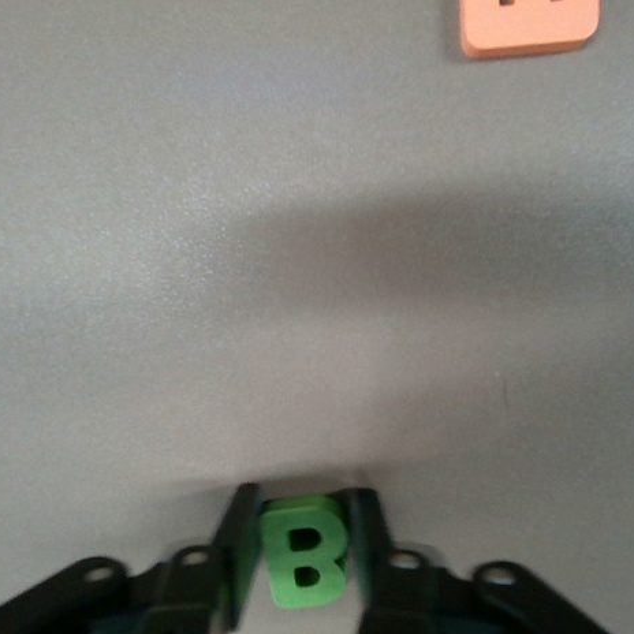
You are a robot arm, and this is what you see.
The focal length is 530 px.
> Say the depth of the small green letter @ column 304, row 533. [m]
0.154 m.
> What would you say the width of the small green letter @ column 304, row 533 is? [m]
0.023 m.
